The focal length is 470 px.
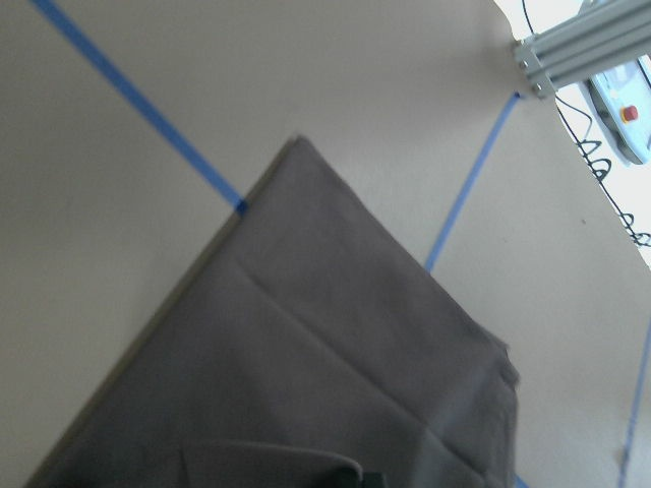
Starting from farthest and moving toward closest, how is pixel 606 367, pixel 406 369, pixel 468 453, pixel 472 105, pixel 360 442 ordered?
1. pixel 606 367
2. pixel 472 105
3. pixel 468 453
4. pixel 406 369
5. pixel 360 442

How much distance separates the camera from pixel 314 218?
1.122 ft

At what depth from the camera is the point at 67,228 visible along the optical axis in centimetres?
24.9

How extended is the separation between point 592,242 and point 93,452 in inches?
22.35

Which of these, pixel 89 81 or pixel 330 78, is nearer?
pixel 89 81

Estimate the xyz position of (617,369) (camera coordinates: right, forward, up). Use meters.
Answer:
(0.350, 0.565, -0.147)

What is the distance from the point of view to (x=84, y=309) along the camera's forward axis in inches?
9.77

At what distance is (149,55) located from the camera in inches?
11.42

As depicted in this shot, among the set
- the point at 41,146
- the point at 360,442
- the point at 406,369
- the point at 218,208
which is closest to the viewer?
the point at 41,146

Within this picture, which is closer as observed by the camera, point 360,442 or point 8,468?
point 8,468

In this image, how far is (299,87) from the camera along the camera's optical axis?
0.353 metres

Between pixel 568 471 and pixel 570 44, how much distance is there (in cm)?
43.6

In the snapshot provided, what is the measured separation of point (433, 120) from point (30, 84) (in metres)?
0.319

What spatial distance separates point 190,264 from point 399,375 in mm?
183

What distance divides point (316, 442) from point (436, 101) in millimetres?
316

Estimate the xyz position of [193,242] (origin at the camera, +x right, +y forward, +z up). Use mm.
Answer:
(-80, 287, 3)

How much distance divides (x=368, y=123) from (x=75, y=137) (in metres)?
0.219

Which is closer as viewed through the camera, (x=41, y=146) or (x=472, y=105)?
(x=41, y=146)

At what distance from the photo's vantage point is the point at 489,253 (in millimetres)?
455

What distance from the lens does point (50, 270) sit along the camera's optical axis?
9.51 inches

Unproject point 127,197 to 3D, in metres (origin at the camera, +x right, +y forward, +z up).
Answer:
(-0.113, 0.269, 0.028)

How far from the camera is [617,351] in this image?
57.1 cm

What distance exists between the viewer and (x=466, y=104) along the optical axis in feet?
1.543
